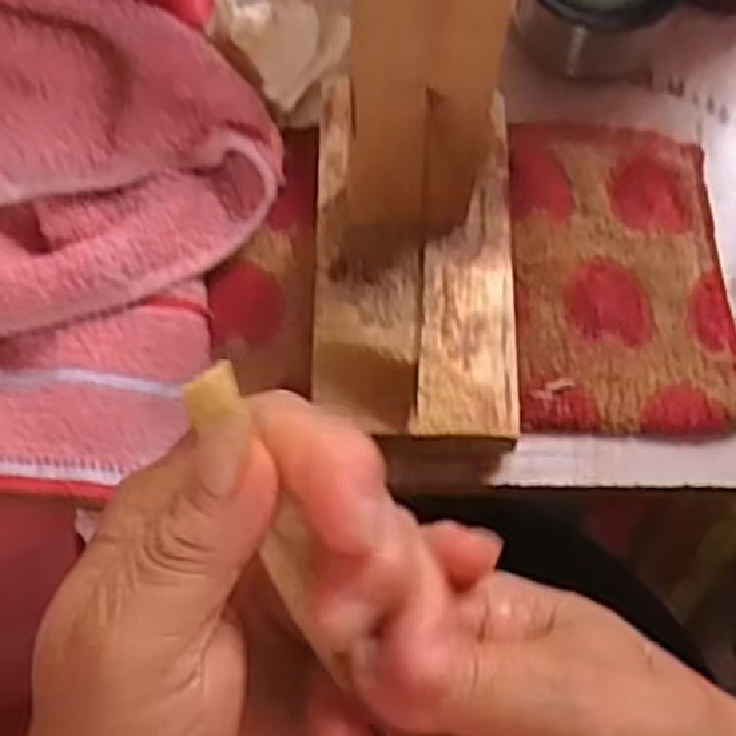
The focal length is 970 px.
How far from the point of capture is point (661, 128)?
39.9cm

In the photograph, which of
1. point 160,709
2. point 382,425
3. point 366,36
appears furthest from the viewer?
point 382,425

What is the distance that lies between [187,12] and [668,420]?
0.241 metres

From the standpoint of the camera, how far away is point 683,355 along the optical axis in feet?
1.174

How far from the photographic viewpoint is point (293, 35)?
1.190ft

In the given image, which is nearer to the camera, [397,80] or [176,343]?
[397,80]

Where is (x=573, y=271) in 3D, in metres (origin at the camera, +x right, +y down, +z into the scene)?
(0.077, -0.035, 0.371)

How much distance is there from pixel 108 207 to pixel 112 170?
0.013m

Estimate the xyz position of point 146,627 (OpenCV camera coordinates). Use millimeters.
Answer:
(-44, 51, 187)

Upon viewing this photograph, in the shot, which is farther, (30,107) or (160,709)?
(30,107)

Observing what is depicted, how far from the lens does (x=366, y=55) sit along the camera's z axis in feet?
0.955

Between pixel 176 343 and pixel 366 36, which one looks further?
pixel 176 343

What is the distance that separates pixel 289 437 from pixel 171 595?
40 millimetres

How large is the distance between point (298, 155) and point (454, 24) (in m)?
0.118

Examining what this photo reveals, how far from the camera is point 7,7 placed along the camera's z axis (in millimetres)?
349

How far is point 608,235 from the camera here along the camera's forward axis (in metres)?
0.377

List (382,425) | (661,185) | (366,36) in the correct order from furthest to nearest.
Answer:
(661,185)
(382,425)
(366,36)

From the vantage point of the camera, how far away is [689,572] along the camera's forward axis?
0.584 metres

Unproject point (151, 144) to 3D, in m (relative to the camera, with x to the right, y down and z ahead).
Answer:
(-0.080, -0.081, 0.367)

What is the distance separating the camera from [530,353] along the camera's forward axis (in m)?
0.358

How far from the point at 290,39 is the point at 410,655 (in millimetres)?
244

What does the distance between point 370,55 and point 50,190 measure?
0.129 m

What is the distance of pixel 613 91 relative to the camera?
1.350 ft
